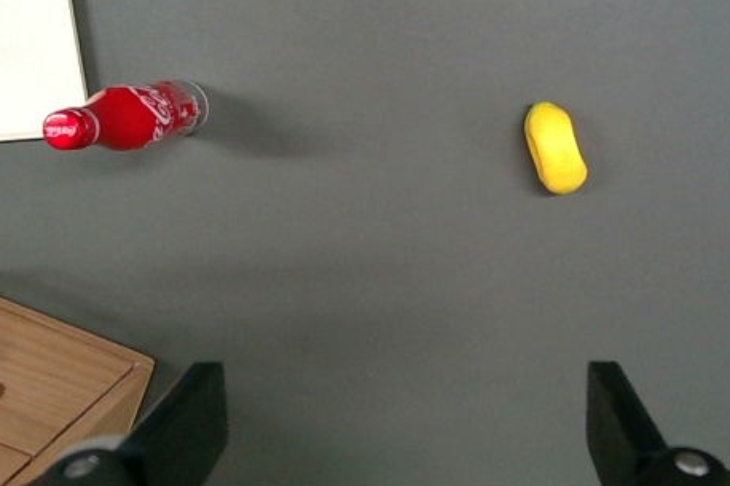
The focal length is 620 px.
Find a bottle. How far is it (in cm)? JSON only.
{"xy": [123, 118], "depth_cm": 45.1}
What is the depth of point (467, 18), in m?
0.569
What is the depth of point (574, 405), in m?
0.636
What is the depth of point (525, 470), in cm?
64.9
